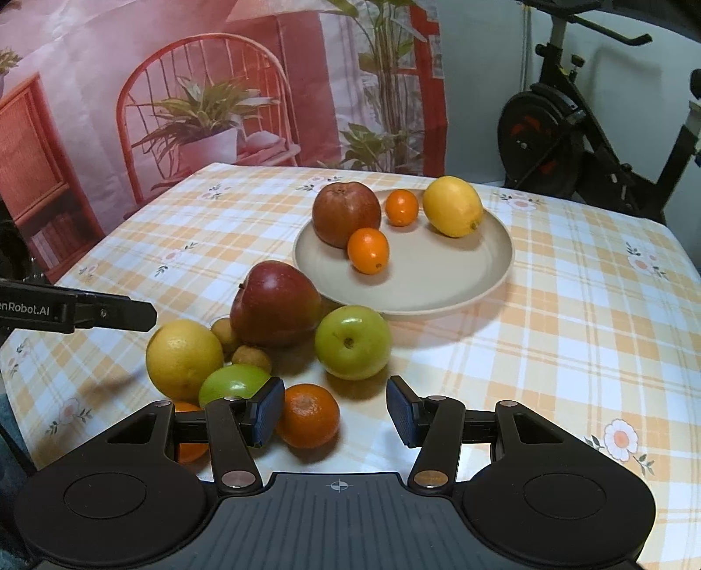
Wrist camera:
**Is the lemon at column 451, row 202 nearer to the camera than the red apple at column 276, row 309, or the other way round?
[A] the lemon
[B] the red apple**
B

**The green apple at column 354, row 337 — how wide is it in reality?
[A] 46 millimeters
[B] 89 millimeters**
A

